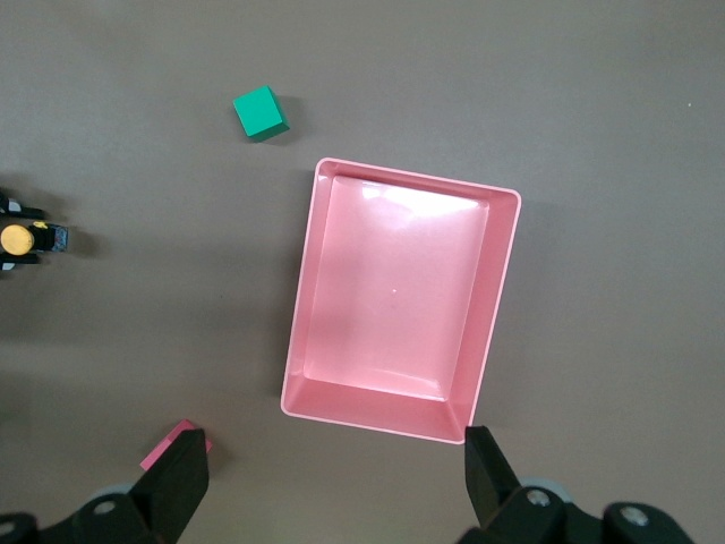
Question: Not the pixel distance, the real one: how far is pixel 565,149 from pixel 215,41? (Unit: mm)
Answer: about 490 mm

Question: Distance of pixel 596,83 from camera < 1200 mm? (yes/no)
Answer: yes

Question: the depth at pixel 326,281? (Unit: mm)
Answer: about 625 mm

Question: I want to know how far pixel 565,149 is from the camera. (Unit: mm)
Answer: about 587 mm

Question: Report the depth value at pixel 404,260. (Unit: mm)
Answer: about 616 mm

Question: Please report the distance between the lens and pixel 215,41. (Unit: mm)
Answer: about 579 mm

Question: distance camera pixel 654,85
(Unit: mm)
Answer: about 571 mm

